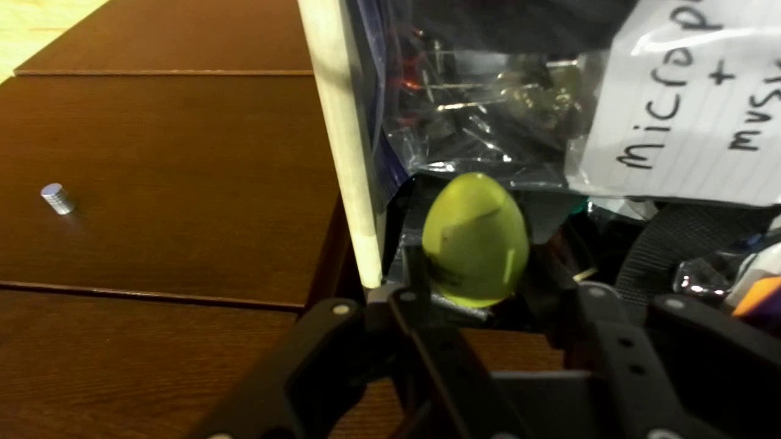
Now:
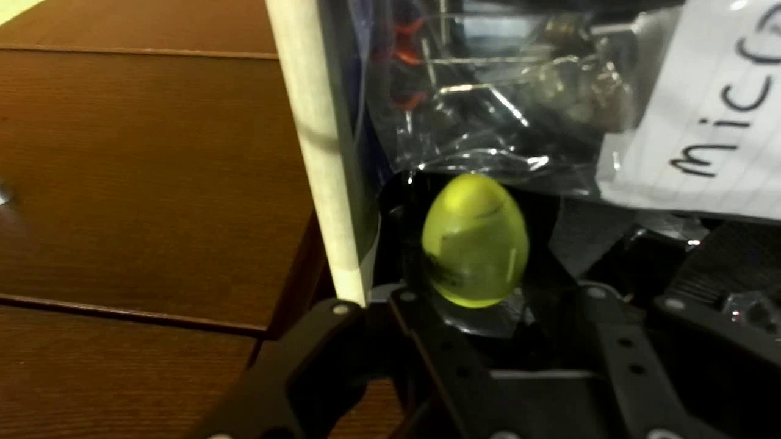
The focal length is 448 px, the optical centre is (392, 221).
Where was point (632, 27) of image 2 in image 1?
[575, 63]
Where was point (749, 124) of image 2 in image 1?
[670, 128]
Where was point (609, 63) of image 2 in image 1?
[562, 88]
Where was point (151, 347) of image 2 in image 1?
[211, 323]
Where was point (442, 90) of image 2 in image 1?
[439, 108]
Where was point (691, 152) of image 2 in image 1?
[631, 151]
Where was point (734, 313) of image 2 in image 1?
[685, 278]
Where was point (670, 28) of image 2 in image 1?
[602, 63]
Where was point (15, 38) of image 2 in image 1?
[54, 64]
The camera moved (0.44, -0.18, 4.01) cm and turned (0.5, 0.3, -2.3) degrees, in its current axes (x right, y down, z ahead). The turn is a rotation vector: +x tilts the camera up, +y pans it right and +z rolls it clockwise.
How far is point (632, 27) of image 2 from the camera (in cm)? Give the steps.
Same point in image 1: (575, 63)
Lens distortion: small
With the camera's turn undone = (575, 63) rotated by (-0.5, -0.3, 2.3) degrees = (578, 75)
Parallax in x = 578 - 632 = -54 px
Pixels from centre = 578 - 392 = 186 px
Depth = (focal length * move right - pixels from centre * move ahead) / parallax = (448 * 0.44 - 186 * 4.01) / (-54) = (197.12 - 745.86) / (-54) = -548.74 / (-54) = 10.2 cm
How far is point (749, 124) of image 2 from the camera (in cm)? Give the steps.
Same point in image 1: (670, 128)
Lens distortion: small
With the camera's turn undone = (670, 128) rotated by (-0.5, -0.3, 2.3) degrees = (670, 143)
Parallax in x = 670 - 749 = -79 px
Pixels from centre = 670 - 392 = 278 px
Depth = (focal length * move right - pixels from centre * move ahead) / parallax = (448 * 0.44 - 278 * 4.01) / (-79) = (197.12 - 1114.78) / (-79) = -917.66 / (-79) = 11.6 cm
